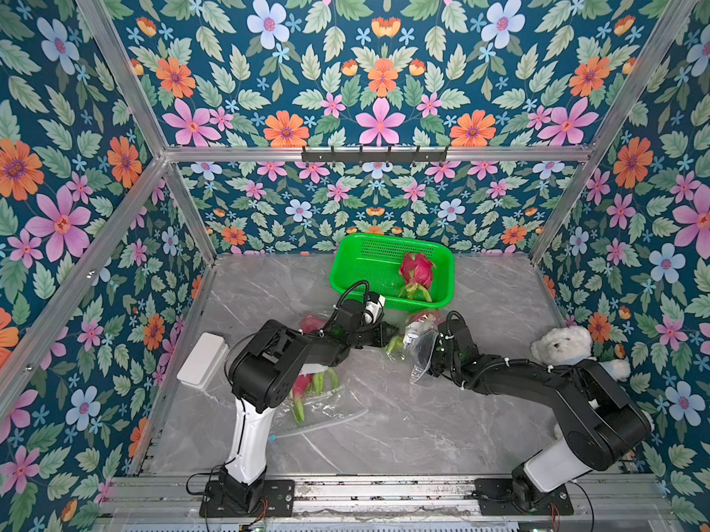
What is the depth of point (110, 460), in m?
0.78
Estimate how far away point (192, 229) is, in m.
1.14
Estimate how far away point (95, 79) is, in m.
0.73
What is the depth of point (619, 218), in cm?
87.8
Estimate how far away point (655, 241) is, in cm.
77.6
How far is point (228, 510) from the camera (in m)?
0.73
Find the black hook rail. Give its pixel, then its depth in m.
(387, 157), 0.932 m
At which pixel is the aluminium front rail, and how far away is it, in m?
(140, 512), 0.742 m
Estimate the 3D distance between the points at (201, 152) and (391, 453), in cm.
93.6
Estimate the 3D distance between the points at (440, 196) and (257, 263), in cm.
66.6
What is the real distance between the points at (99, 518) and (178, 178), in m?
0.86
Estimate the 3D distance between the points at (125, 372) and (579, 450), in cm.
95.4
